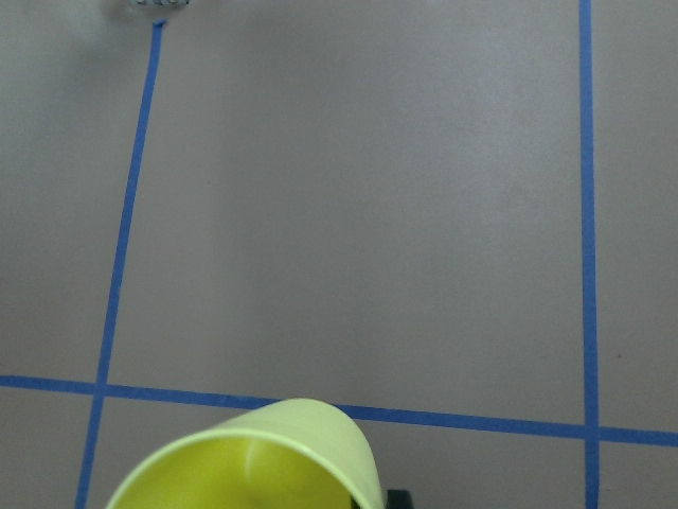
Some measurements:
[request] Give me the range from the camera to the spot at pixel (156, 445).
a) 15 cm b) 24 cm c) 9 cm d) 40 cm
[reply] d)
[request] distance the spot at pixel (533, 408) and the spot at pixel (628, 434)
a) 7 cm b) 29 cm c) 14 cm
[reply] a)
[request] How far from the camera would you say the spot at pixel (628, 434) is?
a) 36 cm b) 19 cm
[reply] a)
[request] What depth would a depth sensor at the camera report for the spot at pixel (40, 136)?
a) 47 cm b) 104 cm
[reply] a)
[request] depth check: the spot at pixel (385, 74) vs the spot at pixel (533, 408), which is farther
a) the spot at pixel (533, 408) b) the spot at pixel (385, 74)
[reply] b)
